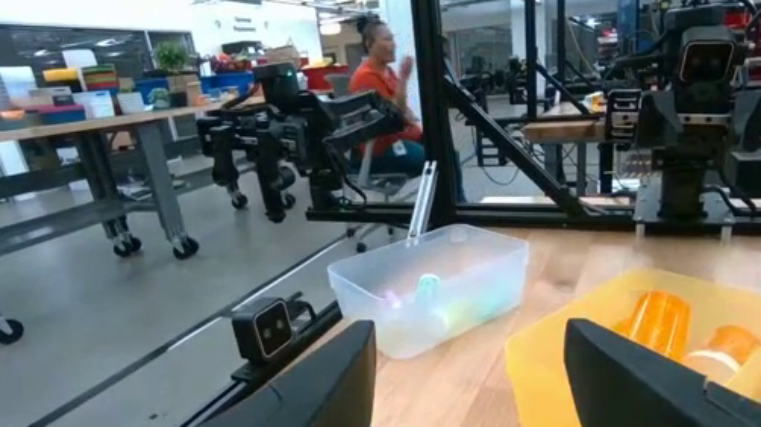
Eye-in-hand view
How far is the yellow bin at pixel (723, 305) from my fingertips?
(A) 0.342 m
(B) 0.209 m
(A) 0.342 m
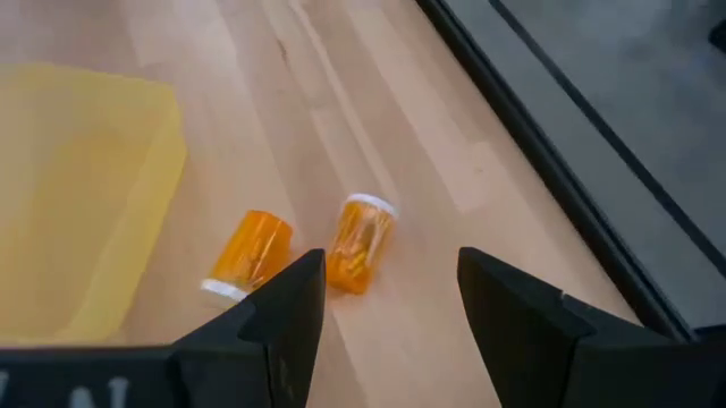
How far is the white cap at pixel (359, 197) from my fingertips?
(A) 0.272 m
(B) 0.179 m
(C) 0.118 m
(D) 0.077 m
(B) 0.179 m
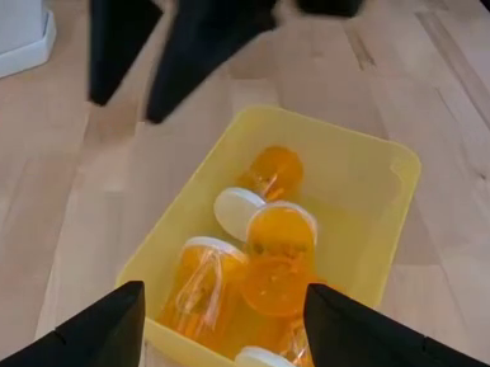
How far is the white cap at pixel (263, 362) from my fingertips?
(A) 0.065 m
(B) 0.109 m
(B) 0.109 m
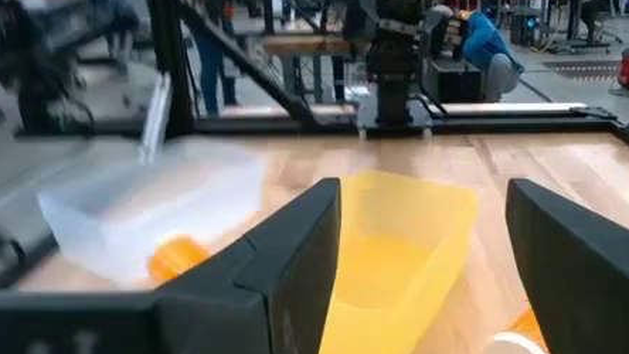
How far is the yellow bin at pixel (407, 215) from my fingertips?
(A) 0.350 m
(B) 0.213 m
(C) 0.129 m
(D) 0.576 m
(A) 0.350 m
